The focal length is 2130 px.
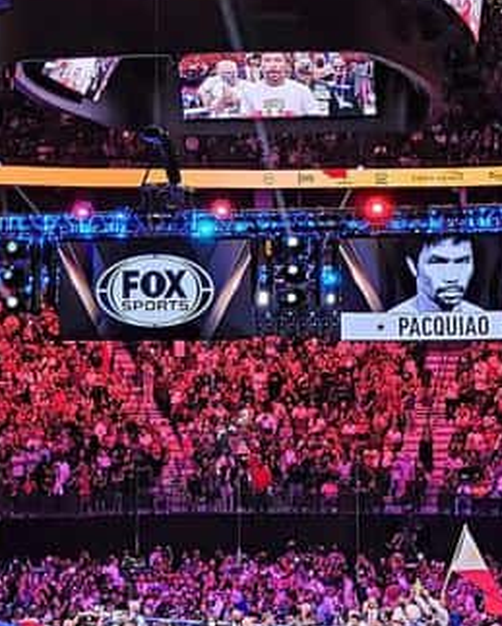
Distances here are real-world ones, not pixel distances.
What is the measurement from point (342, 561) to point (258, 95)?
13.9 metres

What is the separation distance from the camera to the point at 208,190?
41174 mm

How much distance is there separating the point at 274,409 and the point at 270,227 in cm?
1423

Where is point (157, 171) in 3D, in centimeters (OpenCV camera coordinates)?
(-185, -281, 4209)

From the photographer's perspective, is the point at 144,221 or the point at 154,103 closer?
the point at 154,103

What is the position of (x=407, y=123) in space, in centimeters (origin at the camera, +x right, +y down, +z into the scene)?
(131, -158, 1765)

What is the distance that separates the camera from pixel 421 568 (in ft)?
96.1

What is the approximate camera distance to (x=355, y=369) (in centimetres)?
3589

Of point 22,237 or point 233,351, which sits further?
point 233,351

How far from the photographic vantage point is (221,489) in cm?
3328

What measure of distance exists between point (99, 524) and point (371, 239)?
13.9m

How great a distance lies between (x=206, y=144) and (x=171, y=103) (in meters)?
22.2

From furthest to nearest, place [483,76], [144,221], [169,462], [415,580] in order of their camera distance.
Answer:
1. [483,76]
2. [169,462]
3. [415,580]
4. [144,221]

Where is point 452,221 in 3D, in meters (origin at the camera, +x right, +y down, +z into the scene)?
(1.97, -0.89, 20.83)

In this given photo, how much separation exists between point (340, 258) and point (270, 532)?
13.2 meters

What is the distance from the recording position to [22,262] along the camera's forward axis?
21381 millimetres

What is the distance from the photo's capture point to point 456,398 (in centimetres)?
3539

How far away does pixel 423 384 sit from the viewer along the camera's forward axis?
36.3 m

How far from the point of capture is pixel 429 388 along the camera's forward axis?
119 ft

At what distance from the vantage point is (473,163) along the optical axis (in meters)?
38.3

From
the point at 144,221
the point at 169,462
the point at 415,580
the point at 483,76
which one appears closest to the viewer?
the point at 144,221

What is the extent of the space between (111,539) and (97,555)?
1.08ft

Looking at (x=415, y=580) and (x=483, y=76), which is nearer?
(x=415, y=580)
